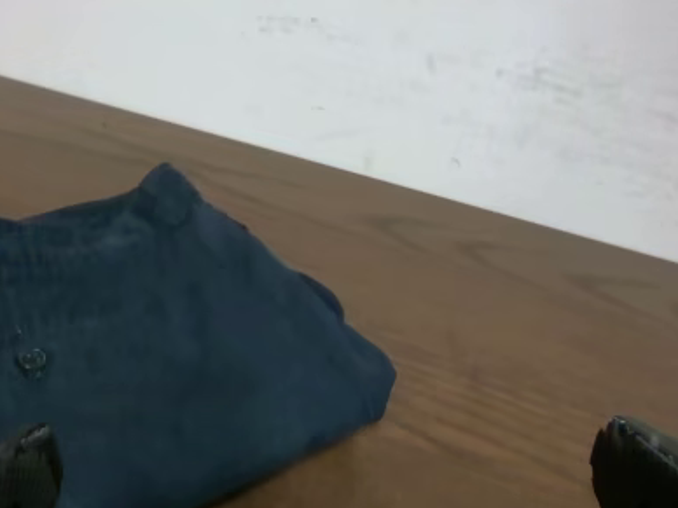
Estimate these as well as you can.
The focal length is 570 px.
<question>How far does the blue cloth located at (105, 318) sit to either side of the jaws (cm)? A rough figure will do. Just the number. Use signs: + is right.</question>
<answer>-12</answer>
<question>Give me the side offset to the button located at (32, 360), measured from the fingertips. In cm, please. A rough figure will do. Just the number. Count right as positive.</question>
<answer>-14</answer>
<question>How much reach is still needed along the approach axis to get level with the button located at (32, 360) (cm)? A rough figure will do. Just the number.</question>
<answer>15</answer>
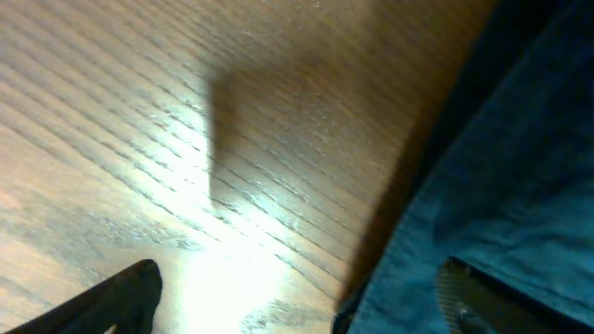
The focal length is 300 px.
<question>How far does the blue cloth located at (499, 211) sit to either side of the jaws (cm)? A rough figure will do. Just the number. Use signs: + is right.</question>
<answer>9</answer>
<question>How much reach is still needed along the approach axis to get level with the blue cloth located at (499, 211) (cm)? A rough figure will do. Just the number.</question>
<answer>4</answer>
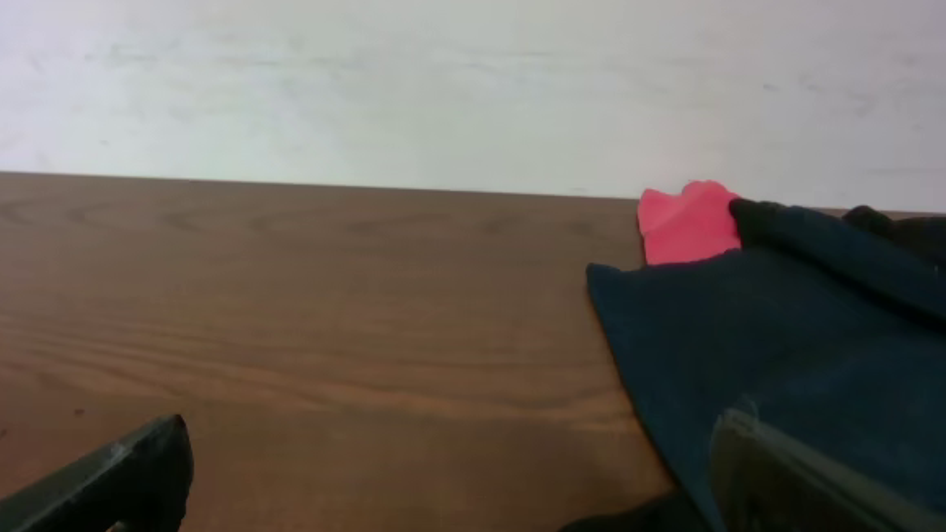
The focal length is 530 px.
<question>How far does the blue cloth located at (806, 330) sit to either side of the jaws (cm)? A rough figure will do. Just the number. Positive means right.</question>
<answer>24</answer>
<question>How much reach is still needed along the approach axis to get level with the blue cloth located at (806, 330) (cm)? A rough figure will do. Just the number.</question>
<answer>23</answer>
